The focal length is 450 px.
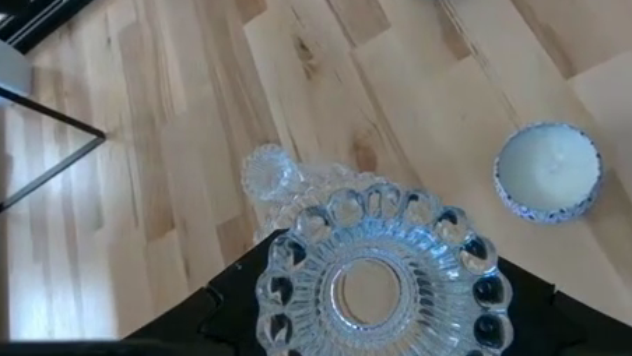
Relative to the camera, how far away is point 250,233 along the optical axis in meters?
0.397

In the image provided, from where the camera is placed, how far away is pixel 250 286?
76mm

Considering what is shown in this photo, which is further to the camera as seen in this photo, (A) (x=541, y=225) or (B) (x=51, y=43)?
(B) (x=51, y=43)

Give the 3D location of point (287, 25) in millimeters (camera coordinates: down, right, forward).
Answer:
(-150, -28, 449)

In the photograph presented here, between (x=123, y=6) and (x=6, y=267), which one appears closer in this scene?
(x=6, y=267)

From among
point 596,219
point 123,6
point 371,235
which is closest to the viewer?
point 371,235

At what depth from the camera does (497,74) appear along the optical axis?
0.339m

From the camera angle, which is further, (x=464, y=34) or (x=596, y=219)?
(x=464, y=34)

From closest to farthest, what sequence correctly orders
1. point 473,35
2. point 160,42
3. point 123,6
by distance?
point 473,35 → point 160,42 → point 123,6

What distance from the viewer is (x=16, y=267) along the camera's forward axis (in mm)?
531

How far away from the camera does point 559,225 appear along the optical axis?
0.956 ft

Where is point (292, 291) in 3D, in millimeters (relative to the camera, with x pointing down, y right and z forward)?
(18, -4, 73)

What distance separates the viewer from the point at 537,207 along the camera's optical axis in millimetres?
271

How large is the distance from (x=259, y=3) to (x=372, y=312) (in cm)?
45.6

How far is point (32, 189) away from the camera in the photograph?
55.9cm

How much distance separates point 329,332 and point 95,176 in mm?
509

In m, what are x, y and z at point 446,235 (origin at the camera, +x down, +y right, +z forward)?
(0.009, 0.021, 0.074)

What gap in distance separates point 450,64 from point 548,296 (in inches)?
12.40

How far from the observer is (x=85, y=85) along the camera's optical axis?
22.49 inches

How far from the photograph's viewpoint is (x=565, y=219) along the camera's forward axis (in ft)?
0.954

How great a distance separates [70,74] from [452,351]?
0.647 metres

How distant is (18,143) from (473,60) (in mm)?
575

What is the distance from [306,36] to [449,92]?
0.155 meters
